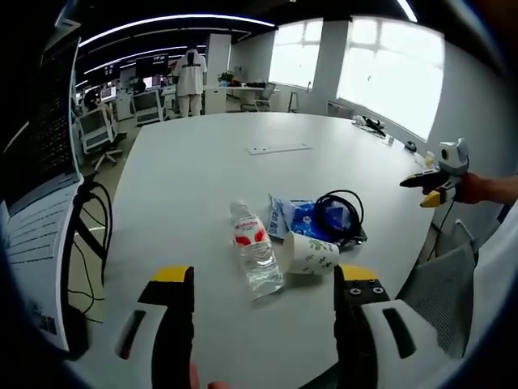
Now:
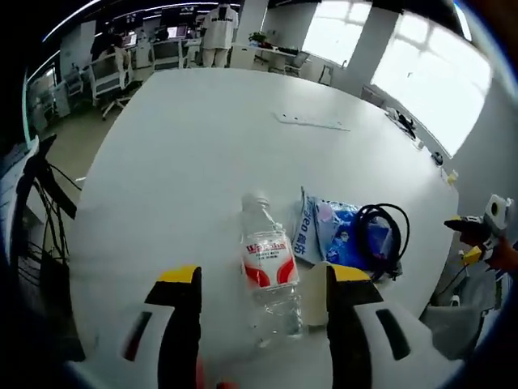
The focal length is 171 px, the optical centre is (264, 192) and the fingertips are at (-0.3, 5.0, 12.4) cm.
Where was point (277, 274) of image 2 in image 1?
[254, 237]
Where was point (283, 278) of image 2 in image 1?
[258, 239]
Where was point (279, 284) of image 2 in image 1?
[257, 242]
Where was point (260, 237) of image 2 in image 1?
[241, 221]
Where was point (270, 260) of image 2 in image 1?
[249, 231]
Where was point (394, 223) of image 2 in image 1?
[347, 202]
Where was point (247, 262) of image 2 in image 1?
[236, 236]
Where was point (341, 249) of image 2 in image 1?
[305, 228]
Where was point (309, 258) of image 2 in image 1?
[280, 236]
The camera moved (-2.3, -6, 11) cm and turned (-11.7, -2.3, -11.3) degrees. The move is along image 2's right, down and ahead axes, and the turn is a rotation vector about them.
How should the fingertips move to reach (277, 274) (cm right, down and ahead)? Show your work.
Match in image 1: (254, 237)
Lens distortion: too large to triangulate
Depth by eye: about 13.9 cm
Right of the camera: about 1.2 cm
Down from the camera: about 7.2 cm
From the fingertips = (right, down, depth) - fingertips = (1.2, 7.2, 13.9) - (-0.3, 5.0, 12.4) = (1.5, 2.2, 1.5) cm
Between the fingers? no
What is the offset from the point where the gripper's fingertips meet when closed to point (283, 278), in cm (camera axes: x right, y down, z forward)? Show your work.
Match in image 1: (258, 239)
Lens distortion: too large to triangulate
Depth by eye: about 13.8 cm
Right of the camera: about 1.7 cm
Down from the camera: about 7.6 cm
From the fingertips = (right, down, depth) - fingertips = (1.7, 7.6, 13.8) - (-0.3, 5.0, 12.4) = (2.0, 2.6, 1.4) cm
Between the fingers? no
